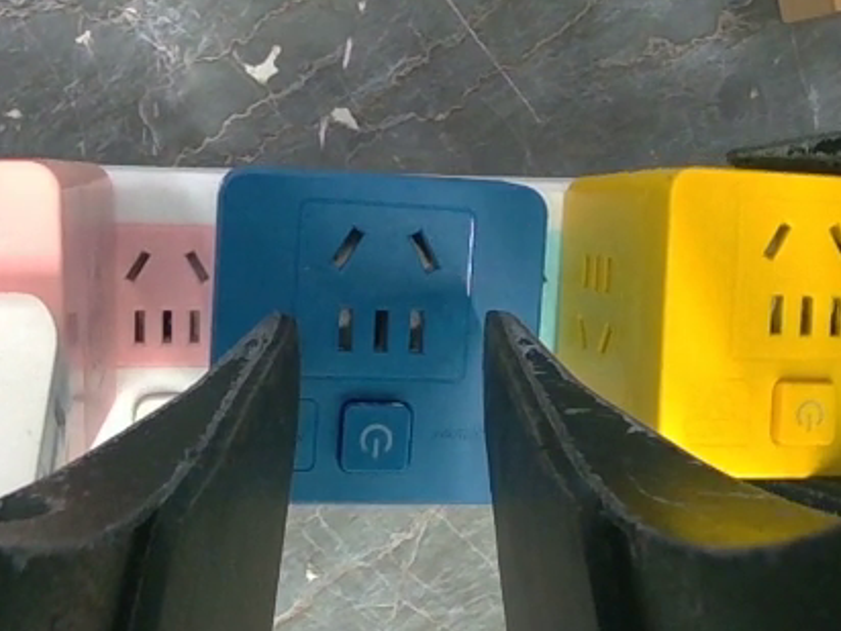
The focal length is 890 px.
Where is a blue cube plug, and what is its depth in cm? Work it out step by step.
Position in the image: (380, 254)
Edge pixels: (367, 500), (384, 174)
Apparent span = sqrt((384 - 367)**2 + (500 - 174)**2) = 326 px
Physical span ~ 5.8 cm
Distance from the camera = focal length * physical span / apparent span = 890 * 5.8 / 326 = 15.8 cm
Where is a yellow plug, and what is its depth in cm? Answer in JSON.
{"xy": [748, 278], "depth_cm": 16.7}
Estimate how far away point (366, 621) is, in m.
0.254
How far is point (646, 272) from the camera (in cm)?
17.2
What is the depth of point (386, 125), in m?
0.242
